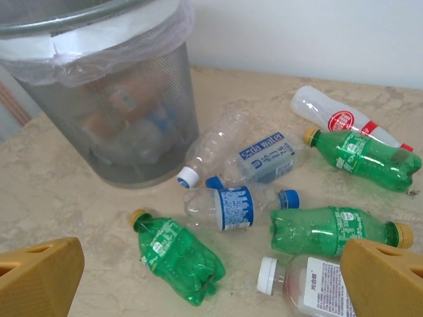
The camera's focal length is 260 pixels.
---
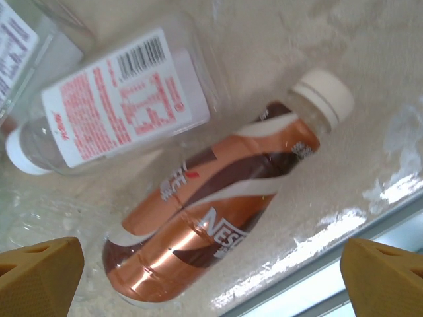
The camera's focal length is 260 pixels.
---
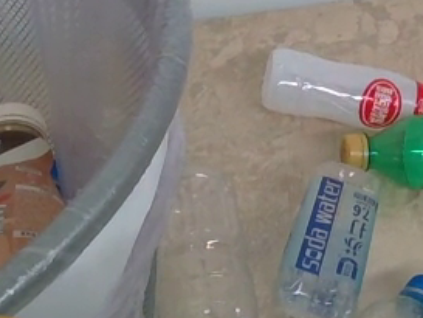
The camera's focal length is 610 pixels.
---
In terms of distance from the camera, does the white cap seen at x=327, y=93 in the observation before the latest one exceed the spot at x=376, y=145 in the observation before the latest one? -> No
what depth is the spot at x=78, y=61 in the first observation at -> 25.5 centimetres
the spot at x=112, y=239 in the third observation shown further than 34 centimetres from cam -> No
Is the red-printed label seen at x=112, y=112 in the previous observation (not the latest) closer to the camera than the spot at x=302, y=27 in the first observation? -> Yes
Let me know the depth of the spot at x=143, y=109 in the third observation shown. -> 16.2 centimetres
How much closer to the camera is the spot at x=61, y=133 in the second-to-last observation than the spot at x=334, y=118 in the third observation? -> 35.5 centimetres
